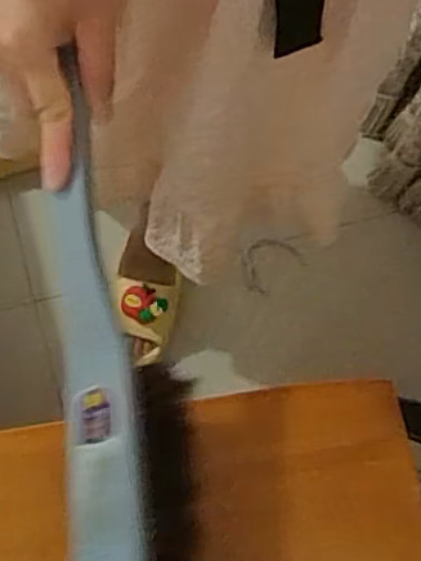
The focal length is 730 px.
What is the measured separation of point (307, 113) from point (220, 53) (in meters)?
0.102

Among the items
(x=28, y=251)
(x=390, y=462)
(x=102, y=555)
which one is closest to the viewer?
(x=102, y=555)

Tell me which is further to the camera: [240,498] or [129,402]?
[240,498]

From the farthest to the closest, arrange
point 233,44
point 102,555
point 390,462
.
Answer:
point 390,462 > point 233,44 > point 102,555

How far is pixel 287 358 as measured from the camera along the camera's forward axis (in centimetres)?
111.4

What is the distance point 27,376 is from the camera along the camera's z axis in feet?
3.489

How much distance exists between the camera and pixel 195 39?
0.538m

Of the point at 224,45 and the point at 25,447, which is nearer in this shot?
the point at 224,45

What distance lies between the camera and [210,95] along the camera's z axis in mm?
539

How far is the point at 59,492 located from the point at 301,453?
18.9 cm

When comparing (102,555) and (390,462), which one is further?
(390,462)

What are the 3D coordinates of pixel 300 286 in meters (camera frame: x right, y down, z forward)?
(0.138, 0.011, 1.153)

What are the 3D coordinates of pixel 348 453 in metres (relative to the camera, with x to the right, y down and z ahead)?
(0.102, 0.130, 0.549)

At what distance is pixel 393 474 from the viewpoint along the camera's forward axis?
0.546 meters

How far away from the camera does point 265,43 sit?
19.83 inches

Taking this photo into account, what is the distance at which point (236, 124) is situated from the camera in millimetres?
570

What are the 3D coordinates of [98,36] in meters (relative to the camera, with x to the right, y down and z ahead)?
(-0.060, -0.129, 0.395)

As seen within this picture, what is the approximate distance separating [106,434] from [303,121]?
0.987ft

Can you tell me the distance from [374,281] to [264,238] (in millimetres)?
204

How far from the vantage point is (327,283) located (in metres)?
1.179

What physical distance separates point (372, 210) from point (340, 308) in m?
0.183

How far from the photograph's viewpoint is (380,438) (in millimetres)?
551

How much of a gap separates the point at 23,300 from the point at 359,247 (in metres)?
0.545
